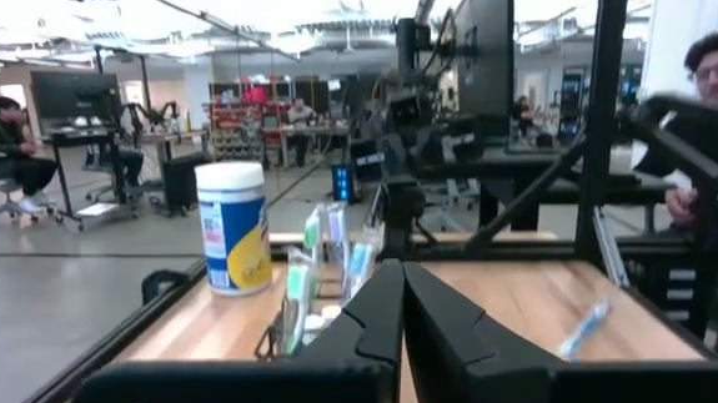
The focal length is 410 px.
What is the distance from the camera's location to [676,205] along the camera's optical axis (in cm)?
71.2

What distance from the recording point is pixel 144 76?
4499mm

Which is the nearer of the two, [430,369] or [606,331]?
[430,369]

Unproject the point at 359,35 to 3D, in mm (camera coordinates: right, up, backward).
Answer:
(2, 1883, -4602)

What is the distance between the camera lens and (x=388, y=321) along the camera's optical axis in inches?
2.79

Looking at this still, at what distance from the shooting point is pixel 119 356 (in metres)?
0.441

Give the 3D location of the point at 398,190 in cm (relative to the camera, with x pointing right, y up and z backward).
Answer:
(7.2, 2.0, -72.5)

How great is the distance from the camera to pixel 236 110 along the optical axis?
4.590 m

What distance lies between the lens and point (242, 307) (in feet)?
1.723

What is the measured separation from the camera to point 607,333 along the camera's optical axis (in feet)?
1.409

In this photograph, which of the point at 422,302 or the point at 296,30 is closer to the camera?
the point at 422,302

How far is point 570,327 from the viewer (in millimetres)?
445

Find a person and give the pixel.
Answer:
(711, 104)

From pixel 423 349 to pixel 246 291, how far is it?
1.712 feet

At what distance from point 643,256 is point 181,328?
27.42 inches

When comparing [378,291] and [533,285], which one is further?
[533,285]

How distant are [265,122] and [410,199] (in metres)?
4.176

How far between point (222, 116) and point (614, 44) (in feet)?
14.671
